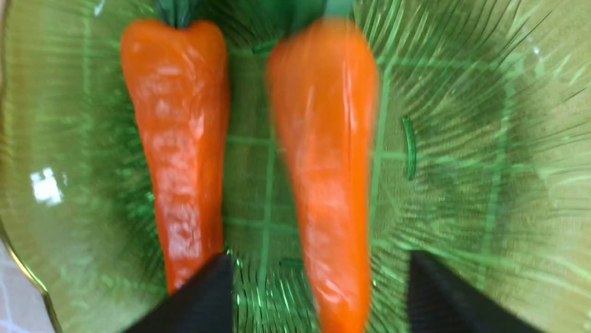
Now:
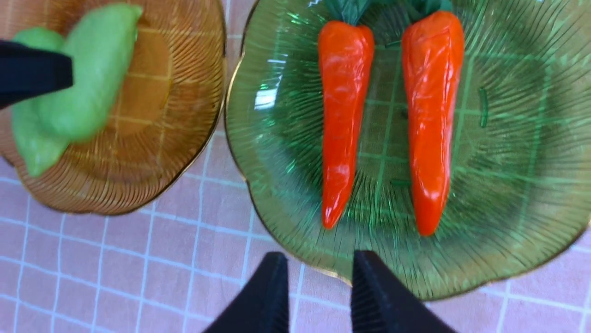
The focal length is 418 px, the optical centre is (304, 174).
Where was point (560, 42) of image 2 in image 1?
[529, 42]
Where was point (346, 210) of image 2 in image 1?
hidden
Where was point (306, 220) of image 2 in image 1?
hidden
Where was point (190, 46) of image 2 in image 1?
out of view
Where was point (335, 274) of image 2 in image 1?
out of view
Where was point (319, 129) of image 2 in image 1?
hidden
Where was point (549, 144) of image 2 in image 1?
[513, 206]
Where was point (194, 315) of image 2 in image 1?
out of view
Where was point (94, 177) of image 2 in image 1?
out of view
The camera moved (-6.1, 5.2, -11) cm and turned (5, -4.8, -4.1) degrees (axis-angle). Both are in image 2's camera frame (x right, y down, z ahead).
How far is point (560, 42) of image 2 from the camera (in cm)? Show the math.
In image 1: (529, 42)
Lens distortion: small
With the camera's turn undone = (529, 42) rotated by (-5, 4.8, 4.1) degrees = (579, 93)
Parallax in y = 93 - 42 = 51 px
Pixels from centre = 93 - 174 = -81 px
Depth = (focal length * move down - pixels from centre * move ahead) / parallax = (418 * 5.2 - (-81) * (-11)) / 51 = (2173.6 - 891) / 51 = 1282.6 / 51 = 25.1 cm
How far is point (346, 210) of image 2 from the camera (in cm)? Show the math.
In image 1: hidden, so can't triangulate
Estimated depth ~ 30.7 cm
